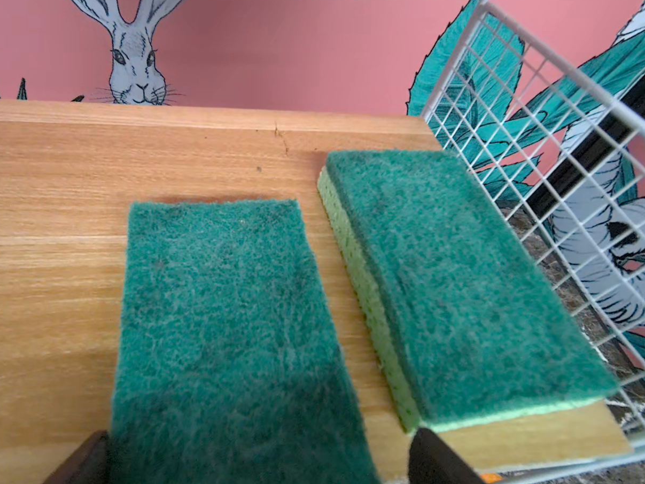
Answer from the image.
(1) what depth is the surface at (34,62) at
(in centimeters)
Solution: The surface at (34,62) has a depth from the camera of 35.0 cm.
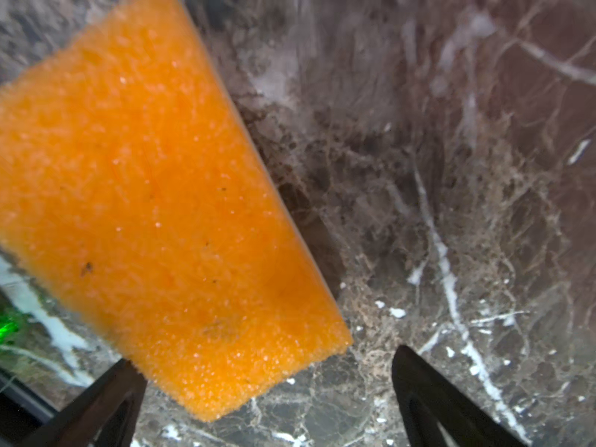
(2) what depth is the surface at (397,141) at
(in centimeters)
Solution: The surface at (397,141) has a depth from the camera of 9.6 cm.
